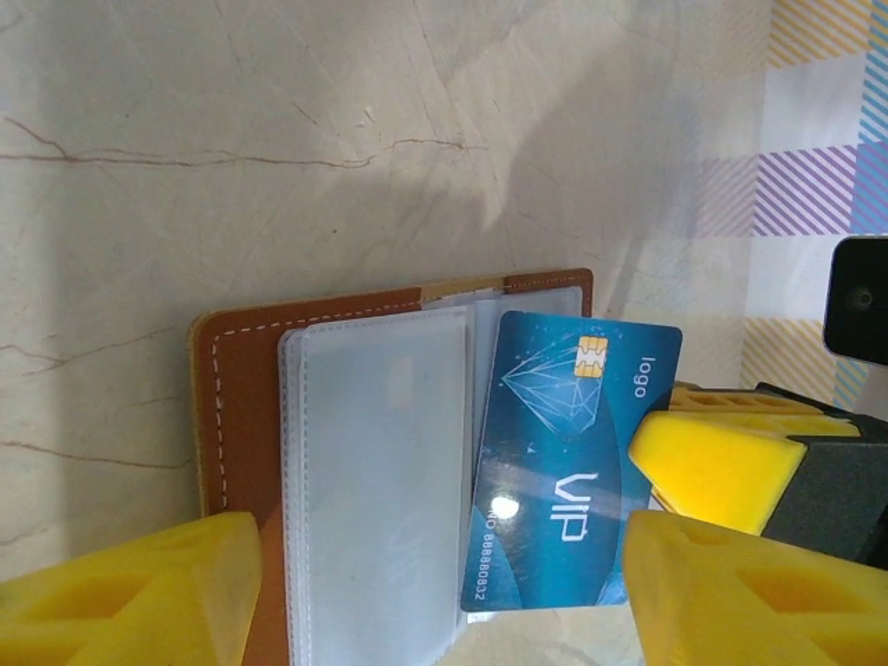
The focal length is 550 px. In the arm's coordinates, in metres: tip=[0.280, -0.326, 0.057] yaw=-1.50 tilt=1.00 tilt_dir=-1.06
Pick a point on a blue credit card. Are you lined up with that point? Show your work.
Blue credit card: pixel (575, 382)
Where the gripper would land if lowered straight down: (334, 506)
Offset right in the image ≈ 0.065 m
Offset up in the image ≈ 0.017 m
Image right, in the arm's axes = (cos(yaw), sin(yaw)) = (cos(-1.50), sin(-1.50)) = (0.071, -0.997)
Image up, in the arm's axes = (-sin(yaw), cos(yaw)) = (0.997, 0.071)
Move = offset right · image right + offset up · image up = 0.065 · (0.071, -0.997) + 0.017 · (0.997, 0.071) = (0.022, -0.064) m
Goal = tip + move = (0.280, -0.326) + (0.022, -0.064) = (0.302, -0.390) m
Length of the move = √(0.022² + (-0.064)²) = 0.068 m
Lined up (within 0.02 m)? 0.068 ≥ 0.02, so no
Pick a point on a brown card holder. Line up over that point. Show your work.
Brown card holder: pixel (232, 343)
Where the gripper would land if lowered straight down: (334, 506)
Offset right in the image ≈ -0.020 m
Offset up in the image ≈ 0.034 m
Image right, in the arm's axes = (cos(yaw), sin(yaw)) = (cos(-1.50), sin(-1.50)) = (0.071, -0.997)
Image up, in the arm's axes = (-sin(yaw), cos(yaw)) = (0.997, 0.071)
Move = offset right · image right + offset up · image up = -0.020 · (0.071, -0.997) + 0.034 · (0.997, 0.071) = (0.032, 0.022) m
Goal = tip + move = (0.280, -0.326) + (0.032, 0.022) = (0.312, -0.304) m
Length of the move = √(0.032² + 0.022²) = 0.039 m
Lined up before the move (within 0.02 m)? 0.039 ≥ 0.02, so no
